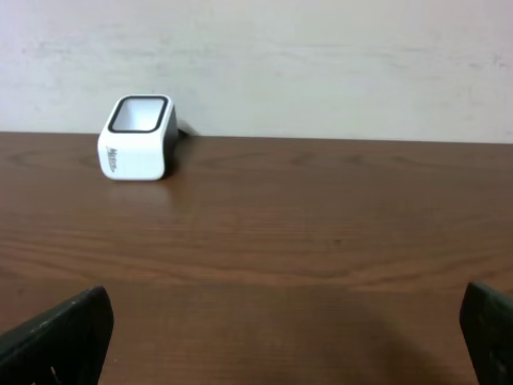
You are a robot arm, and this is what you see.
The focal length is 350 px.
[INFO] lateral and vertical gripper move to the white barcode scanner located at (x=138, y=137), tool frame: Left: 7.5 inches, then down: 2.1 inches
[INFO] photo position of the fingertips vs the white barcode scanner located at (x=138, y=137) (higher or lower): Lower
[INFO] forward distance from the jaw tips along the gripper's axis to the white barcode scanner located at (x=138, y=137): 14.6 inches
